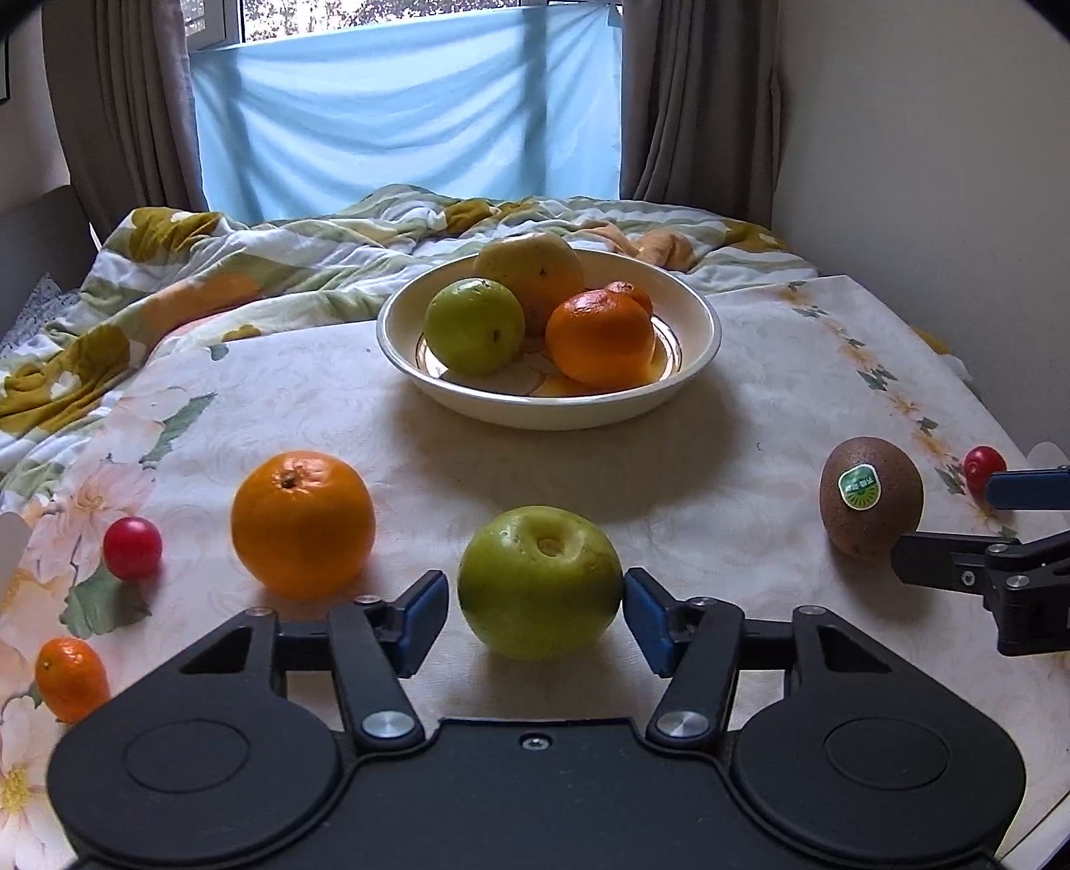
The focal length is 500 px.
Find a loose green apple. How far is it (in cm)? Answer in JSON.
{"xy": [539, 581], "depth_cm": 12.5}
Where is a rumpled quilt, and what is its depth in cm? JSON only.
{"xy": [267, 253], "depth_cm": 71.7}
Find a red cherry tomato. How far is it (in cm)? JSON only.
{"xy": [133, 548], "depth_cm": 16.2}
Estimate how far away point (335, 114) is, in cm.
106.1
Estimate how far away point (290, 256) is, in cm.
74.3
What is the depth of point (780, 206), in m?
1.090
